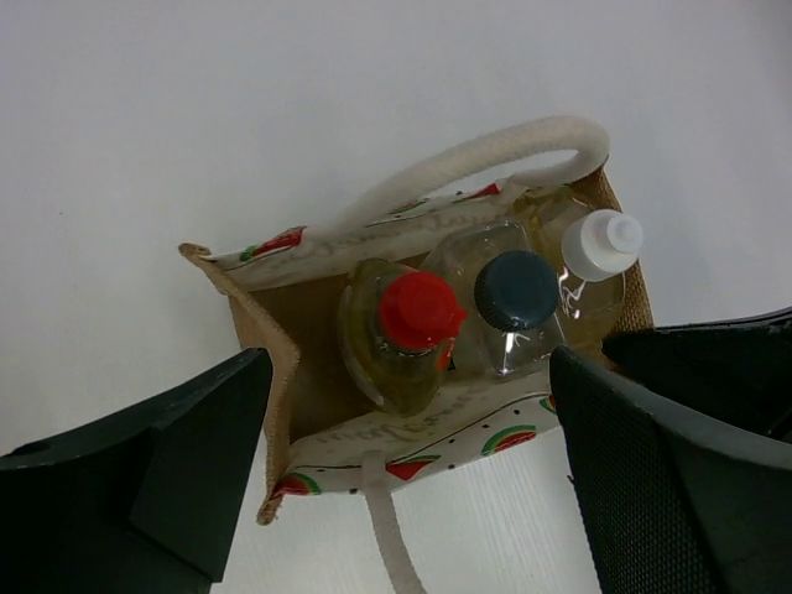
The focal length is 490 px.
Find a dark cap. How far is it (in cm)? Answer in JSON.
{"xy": [515, 292], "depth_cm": 20.8}
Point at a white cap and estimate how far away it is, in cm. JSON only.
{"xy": [603, 244], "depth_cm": 21.6}
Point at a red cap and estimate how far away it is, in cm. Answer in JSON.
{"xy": [418, 308], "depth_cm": 17.6}
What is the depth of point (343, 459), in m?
0.25
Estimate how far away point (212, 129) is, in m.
0.38
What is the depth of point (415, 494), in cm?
35.7
